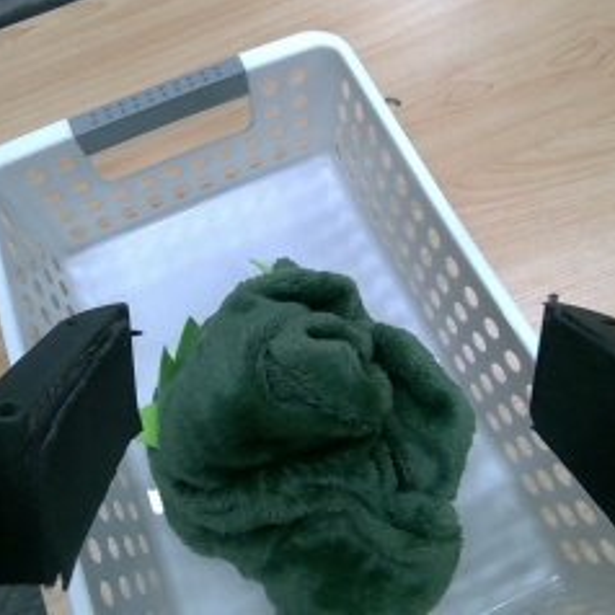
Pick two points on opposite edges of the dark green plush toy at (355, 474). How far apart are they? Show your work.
True size ≈ 11.4 cm
Endpoints: (188, 355), (457, 547)
Size in the image = √((457 - 188)² + (547 - 355)²) = 330 px
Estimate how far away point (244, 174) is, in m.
0.300
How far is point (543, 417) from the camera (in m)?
0.096
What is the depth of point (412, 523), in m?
0.187
